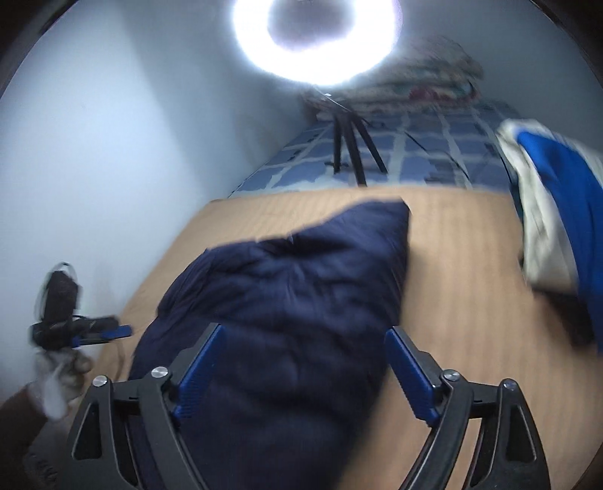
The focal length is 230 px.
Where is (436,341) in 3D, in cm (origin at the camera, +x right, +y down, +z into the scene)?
(12.2, 7.4, 17.9)

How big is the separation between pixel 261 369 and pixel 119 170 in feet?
1.767

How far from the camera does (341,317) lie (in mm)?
187

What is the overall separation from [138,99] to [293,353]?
658 millimetres

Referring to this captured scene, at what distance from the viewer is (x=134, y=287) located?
18.09 inches

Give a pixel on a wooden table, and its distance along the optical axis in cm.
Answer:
(463, 264), 21.9 cm

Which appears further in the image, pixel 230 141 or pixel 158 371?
pixel 230 141

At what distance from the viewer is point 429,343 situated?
0.180 meters

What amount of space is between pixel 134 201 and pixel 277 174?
404 millimetres

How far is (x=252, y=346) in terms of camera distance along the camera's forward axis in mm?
198

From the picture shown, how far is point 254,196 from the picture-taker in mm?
537

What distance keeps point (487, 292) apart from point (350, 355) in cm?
16.3

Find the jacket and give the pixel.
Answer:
(286,286)

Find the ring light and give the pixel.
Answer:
[314,36]

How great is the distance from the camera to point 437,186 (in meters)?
0.347

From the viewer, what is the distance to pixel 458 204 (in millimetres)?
284

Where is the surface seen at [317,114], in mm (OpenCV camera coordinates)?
(66, -707, 946)

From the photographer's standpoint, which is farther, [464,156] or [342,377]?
[464,156]

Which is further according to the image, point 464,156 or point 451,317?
point 464,156

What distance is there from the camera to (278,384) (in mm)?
168
